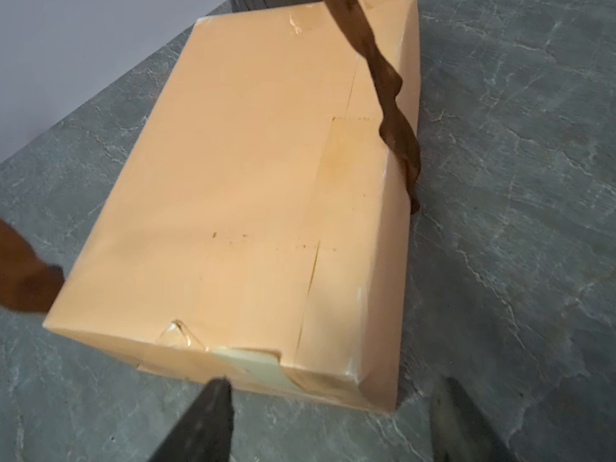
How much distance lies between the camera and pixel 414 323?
0.611 feet

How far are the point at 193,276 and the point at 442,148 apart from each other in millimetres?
141

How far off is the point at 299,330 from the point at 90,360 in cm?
15.6

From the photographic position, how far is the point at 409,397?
0.574ft

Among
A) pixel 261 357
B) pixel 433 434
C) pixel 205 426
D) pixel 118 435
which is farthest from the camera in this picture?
pixel 118 435

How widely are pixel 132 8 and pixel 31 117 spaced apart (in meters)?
0.13

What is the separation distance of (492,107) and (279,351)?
6.68 inches

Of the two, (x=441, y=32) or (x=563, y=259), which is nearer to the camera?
(x=563, y=259)

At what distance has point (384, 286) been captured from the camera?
14.8 cm

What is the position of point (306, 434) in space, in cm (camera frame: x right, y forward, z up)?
(0.0, 18.3, -7.5)

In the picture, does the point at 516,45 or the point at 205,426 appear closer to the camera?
the point at 205,426

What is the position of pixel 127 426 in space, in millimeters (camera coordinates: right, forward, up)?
(-82, 212, -82)

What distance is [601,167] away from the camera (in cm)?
18.6

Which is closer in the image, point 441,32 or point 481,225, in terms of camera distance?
point 481,225

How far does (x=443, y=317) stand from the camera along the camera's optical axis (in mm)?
183

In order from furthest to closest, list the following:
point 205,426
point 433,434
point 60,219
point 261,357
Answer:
point 60,219, point 261,357, point 433,434, point 205,426

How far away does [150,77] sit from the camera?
346 mm

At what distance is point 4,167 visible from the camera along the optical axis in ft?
1.15

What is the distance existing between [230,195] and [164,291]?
0.131 ft

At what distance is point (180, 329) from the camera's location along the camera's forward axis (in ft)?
0.48

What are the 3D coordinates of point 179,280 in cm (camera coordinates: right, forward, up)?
(-4.5, 15.5, -1.5)

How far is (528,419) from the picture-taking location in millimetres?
159

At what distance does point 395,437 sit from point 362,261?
0.244 ft
